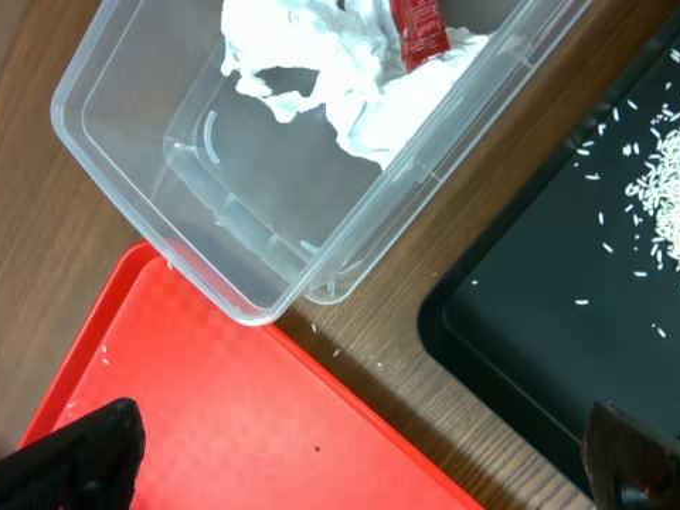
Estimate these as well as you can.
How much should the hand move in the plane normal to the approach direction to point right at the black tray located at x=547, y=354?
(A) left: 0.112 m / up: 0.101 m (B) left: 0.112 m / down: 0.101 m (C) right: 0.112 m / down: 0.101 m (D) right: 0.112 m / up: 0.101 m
(C) right: 0.112 m / down: 0.101 m
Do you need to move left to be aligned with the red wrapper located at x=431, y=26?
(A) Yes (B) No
(B) No
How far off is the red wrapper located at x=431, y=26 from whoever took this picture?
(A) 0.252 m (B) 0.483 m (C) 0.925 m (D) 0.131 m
(A) 0.252 m
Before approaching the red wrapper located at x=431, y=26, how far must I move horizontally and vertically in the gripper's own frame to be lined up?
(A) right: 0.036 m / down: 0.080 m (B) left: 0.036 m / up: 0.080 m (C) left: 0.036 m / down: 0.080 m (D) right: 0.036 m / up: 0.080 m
(D) right: 0.036 m / up: 0.080 m
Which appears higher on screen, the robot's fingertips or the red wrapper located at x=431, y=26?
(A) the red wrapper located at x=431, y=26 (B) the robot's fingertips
(A) the red wrapper located at x=431, y=26
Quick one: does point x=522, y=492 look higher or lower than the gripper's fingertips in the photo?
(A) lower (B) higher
(A) lower
